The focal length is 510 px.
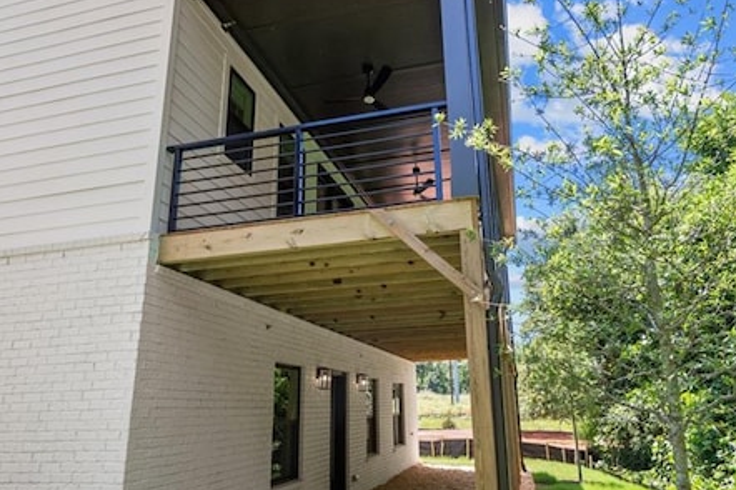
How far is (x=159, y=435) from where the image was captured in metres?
4.61

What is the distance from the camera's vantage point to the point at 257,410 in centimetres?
636

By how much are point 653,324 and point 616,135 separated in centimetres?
100

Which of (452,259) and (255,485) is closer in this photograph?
(452,259)

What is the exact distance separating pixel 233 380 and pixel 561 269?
4422mm

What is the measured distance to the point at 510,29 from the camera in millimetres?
2765

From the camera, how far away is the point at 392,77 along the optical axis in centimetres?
801

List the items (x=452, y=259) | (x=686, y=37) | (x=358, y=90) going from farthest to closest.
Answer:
(x=358, y=90) → (x=452, y=259) → (x=686, y=37)

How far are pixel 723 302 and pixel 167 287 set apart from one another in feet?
14.8

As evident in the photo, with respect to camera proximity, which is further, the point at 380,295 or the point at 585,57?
the point at 380,295

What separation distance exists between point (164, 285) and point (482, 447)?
3.25 m

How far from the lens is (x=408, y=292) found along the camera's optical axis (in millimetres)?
6401

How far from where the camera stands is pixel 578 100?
271 centimetres

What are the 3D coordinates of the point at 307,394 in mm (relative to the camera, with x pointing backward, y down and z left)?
(-7713, 2277, 906)

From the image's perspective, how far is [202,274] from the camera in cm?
551

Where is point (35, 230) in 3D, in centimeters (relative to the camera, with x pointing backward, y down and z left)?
(-528, -12, 320)

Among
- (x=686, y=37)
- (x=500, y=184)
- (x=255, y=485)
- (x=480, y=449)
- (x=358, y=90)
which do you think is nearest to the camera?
(x=686, y=37)

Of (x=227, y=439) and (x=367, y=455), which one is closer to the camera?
(x=227, y=439)

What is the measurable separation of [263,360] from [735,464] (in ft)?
17.2

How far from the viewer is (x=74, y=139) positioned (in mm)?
5486

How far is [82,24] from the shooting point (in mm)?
5870

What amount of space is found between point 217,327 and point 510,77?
431 centimetres

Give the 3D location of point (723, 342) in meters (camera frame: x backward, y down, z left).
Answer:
(-2.41, 0.50, -1.81)
